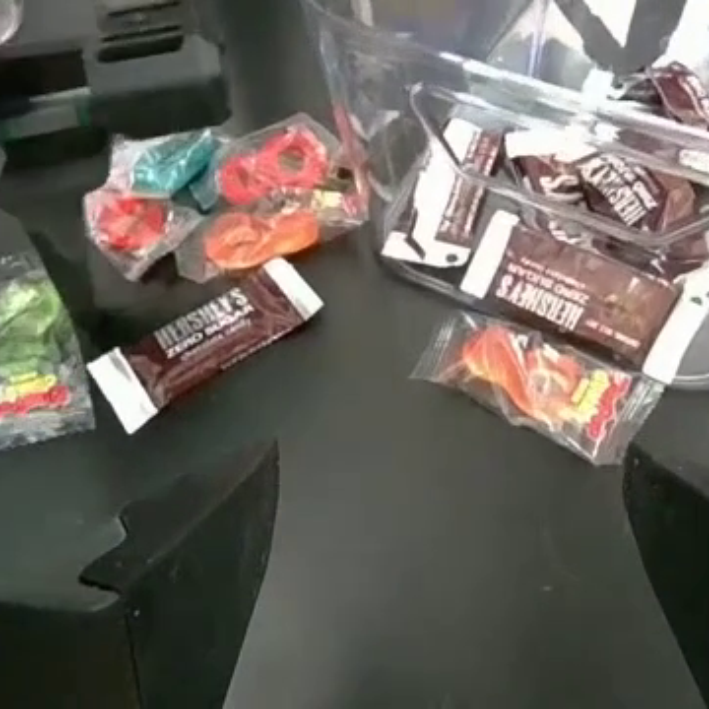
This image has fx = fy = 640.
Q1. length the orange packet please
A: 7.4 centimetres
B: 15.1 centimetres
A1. A

